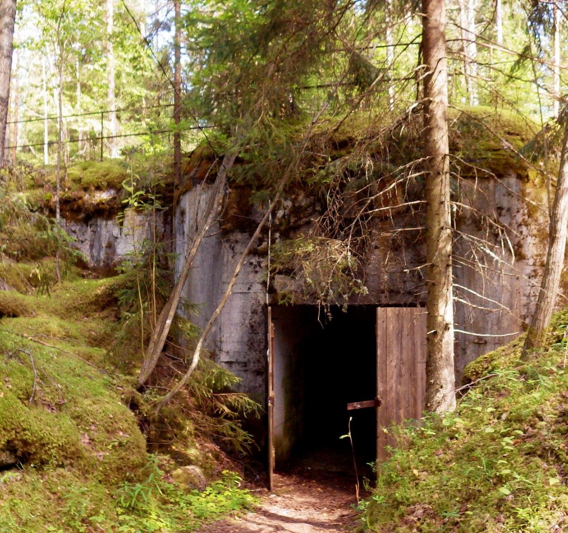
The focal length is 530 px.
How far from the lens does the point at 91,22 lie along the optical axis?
1248 centimetres

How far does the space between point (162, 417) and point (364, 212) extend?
12.4 feet

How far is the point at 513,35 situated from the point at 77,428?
19410 millimetres

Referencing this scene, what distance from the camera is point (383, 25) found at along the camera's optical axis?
668 cm

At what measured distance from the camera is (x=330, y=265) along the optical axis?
221 inches

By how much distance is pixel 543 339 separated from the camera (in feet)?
17.1

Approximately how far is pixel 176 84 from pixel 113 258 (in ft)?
14.0

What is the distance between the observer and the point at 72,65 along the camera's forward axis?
619 inches

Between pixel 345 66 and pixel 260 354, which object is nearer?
pixel 345 66

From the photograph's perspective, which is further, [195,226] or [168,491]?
[195,226]

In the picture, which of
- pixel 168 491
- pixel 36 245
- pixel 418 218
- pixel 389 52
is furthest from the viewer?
pixel 389 52

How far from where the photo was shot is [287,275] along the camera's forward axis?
25.6 feet

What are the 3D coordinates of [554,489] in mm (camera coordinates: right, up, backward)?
(1763, -1453, -3463)

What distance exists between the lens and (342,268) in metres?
7.35

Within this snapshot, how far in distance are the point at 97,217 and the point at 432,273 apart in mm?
8400

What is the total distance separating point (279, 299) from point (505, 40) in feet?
37.1

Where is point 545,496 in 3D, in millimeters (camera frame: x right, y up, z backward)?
(1684, -1484, -3428)

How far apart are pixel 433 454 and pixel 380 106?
3717mm

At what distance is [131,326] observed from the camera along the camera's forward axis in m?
7.29

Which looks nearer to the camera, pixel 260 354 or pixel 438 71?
pixel 438 71

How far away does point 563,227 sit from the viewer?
511 cm

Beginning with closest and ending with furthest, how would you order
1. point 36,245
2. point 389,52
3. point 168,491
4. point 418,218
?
point 36,245, point 168,491, point 418,218, point 389,52

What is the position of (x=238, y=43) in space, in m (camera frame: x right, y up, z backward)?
(-0.55, 2.67, -6.38)
